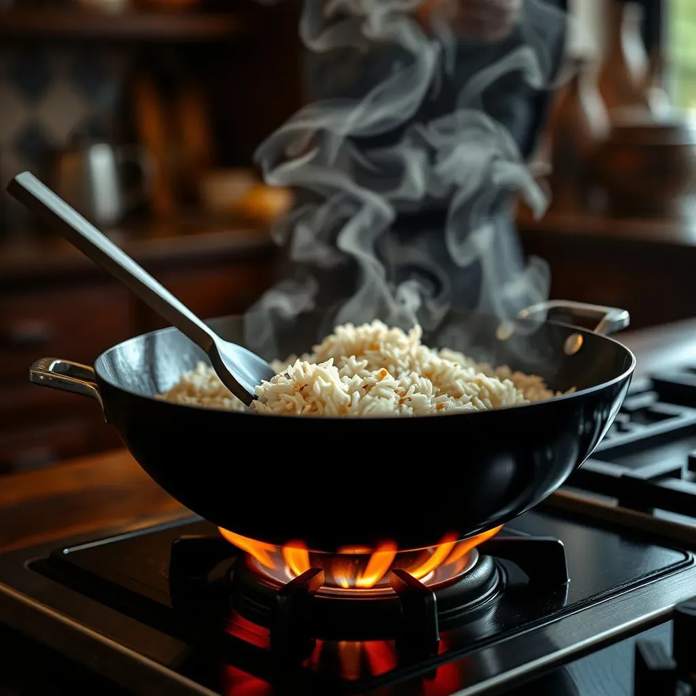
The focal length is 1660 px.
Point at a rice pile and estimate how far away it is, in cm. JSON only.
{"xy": [369, 379], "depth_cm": 101.5}
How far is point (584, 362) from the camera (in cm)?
114.0
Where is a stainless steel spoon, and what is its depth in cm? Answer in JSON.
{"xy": [145, 287], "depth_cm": 109.2}
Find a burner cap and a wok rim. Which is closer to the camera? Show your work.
Burner cap: pixel (366, 603), depth ≈ 99.0 cm
Wok rim: pixel (366, 419), depth ≈ 89.7 cm
Compare the depths: 89.7 < 99.0
Answer: wok rim
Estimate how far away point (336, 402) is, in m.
0.981
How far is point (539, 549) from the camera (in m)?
1.045
